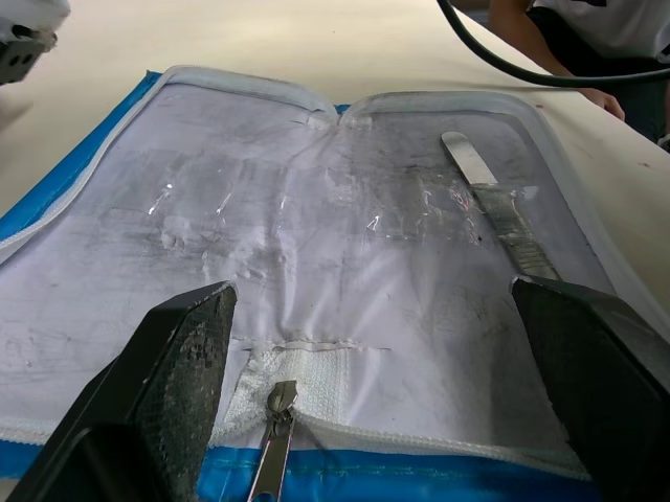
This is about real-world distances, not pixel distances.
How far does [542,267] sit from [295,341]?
0.071 meters

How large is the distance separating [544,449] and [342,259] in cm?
6.3

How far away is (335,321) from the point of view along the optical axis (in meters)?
0.100

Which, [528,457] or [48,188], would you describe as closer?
[528,457]

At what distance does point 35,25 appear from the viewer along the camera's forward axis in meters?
0.164

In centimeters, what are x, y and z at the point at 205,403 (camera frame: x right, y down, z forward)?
(-2.4, 2.8, 7.6)

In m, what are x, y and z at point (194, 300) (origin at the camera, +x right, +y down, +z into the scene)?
(-0.027, 0.010, 0.079)

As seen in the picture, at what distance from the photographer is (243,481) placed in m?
0.075

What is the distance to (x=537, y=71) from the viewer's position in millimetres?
228

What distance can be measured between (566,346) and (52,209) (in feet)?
0.465

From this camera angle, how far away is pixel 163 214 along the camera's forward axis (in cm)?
12.4

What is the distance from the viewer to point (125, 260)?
11.1 cm

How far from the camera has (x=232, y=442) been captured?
0.261 ft

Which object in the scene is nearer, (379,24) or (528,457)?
(528,457)

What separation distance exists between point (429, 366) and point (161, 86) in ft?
0.587

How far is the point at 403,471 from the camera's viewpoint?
76 mm

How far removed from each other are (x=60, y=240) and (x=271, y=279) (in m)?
0.063

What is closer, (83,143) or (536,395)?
(536,395)

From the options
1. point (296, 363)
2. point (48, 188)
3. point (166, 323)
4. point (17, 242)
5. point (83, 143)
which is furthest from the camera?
point (83, 143)

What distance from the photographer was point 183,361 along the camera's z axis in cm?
6.7

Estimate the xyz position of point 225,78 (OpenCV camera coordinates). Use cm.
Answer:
(-5.2, -8.0, 19.2)

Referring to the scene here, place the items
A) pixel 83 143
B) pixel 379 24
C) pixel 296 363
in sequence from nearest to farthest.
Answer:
pixel 296 363, pixel 83 143, pixel 379 24

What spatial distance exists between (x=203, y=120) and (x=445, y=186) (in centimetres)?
10.0
